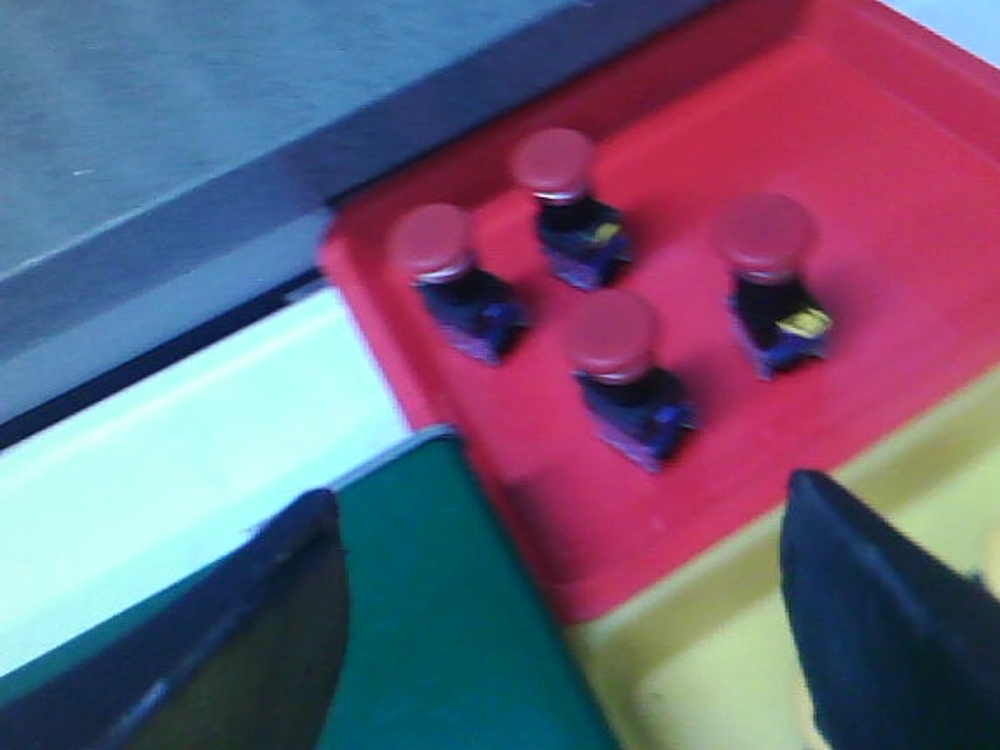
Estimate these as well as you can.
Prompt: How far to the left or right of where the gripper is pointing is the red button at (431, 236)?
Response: left 5.6cm

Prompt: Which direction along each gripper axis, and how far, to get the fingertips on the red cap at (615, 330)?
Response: right 1.8cm, down 4.5cm, forward 19.2cm

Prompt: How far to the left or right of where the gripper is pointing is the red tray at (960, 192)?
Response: right 18.7cm

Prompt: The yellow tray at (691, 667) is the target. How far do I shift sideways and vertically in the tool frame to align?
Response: right 4.6cm, down 15.7cm

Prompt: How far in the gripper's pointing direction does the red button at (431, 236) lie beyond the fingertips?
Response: 25.1cm

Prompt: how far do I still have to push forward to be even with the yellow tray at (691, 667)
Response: 14.8cm

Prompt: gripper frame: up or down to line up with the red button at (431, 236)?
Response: down

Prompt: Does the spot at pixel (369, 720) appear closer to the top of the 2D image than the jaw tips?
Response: no

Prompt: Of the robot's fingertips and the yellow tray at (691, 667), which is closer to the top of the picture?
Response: the robot's fingertips

